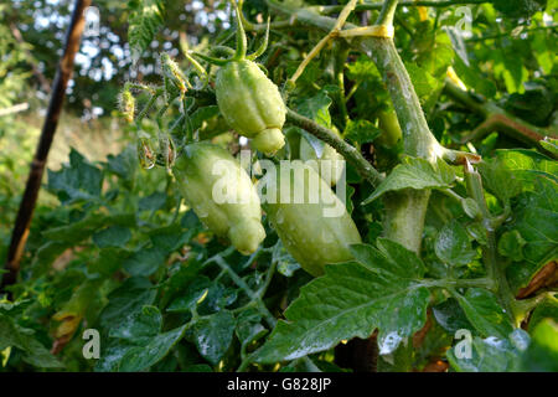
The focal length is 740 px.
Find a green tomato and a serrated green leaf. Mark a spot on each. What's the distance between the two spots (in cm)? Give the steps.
Green tomato: at (311, 222), depth ≈ 44.0 cm
Serrated green leaf: at (356, 305), depth ≈ 40.0 cm
Offset in the image plane ≈ 4.9 cm
Depth offset = 44.0 - 40.0 = 4.0 cm
Straight-line distance = √(offset in the image plane² + depth offset²) = √(4.9² + 4.0²) = 6.3 cm
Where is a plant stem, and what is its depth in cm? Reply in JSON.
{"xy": [490, 245], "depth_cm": 41.4}
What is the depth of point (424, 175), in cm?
41.1
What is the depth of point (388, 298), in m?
0.402
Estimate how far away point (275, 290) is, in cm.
57.6
